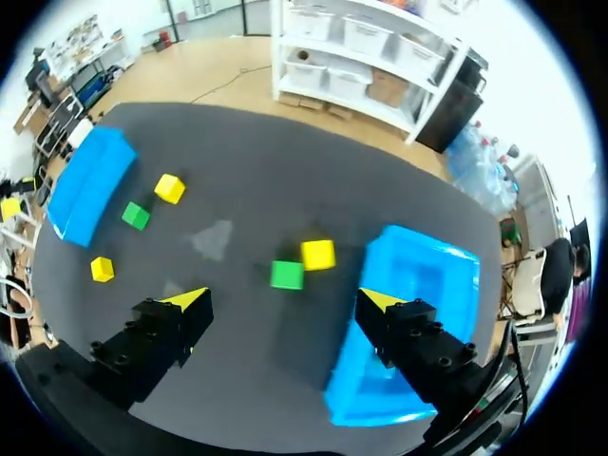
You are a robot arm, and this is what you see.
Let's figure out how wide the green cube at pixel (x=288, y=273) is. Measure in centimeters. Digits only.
3.4
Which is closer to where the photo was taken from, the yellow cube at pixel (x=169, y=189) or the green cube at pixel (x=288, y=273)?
green cube
